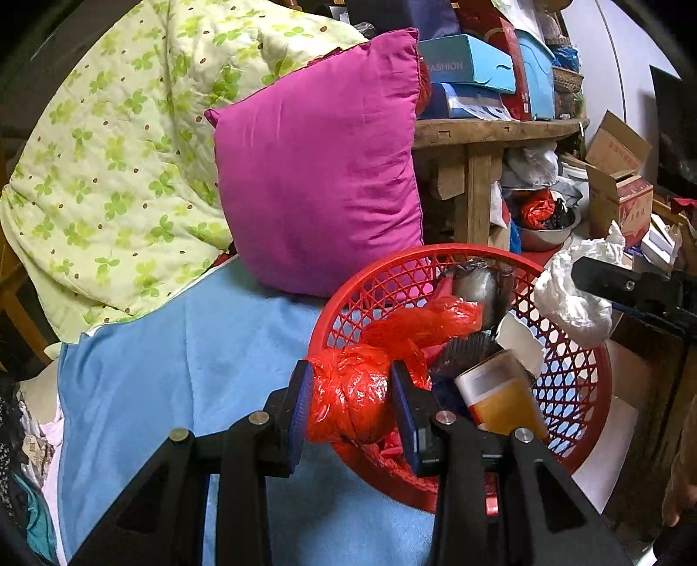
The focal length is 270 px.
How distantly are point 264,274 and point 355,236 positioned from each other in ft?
0.727

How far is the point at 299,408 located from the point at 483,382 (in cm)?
14.0

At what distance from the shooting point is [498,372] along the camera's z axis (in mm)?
168

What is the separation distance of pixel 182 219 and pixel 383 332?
0.875 m

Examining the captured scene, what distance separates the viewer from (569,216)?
915 millimetres

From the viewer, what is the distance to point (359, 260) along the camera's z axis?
323mm

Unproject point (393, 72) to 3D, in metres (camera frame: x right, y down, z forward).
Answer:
(0.047, -0.234, 0.200)

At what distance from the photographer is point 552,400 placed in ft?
0.568

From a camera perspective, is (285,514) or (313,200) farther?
(313,200)

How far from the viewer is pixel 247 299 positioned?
51.9 centimetres

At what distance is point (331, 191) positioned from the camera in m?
0.286

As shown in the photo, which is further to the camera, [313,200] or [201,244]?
[201,244]

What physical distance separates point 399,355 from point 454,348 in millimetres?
97

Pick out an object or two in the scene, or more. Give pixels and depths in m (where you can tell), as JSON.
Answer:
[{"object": "wooden table", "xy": [492, 130], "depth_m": 0.383}, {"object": "red mesh basket", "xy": [579, 383]}, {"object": "silvery wrapper", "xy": [477, 285], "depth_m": 0.220}, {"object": "magenta pillow", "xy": [317, 173], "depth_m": 0.281}, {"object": "green-patterned quilt", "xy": [117, 173]}, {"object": "orange carton", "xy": [505, 400], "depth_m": 0.155}]

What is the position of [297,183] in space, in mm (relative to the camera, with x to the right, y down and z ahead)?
(-61, -139, 298)

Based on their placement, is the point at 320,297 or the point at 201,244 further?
the point at 201,244

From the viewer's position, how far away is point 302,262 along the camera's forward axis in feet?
1.198

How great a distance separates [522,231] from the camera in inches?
38.15
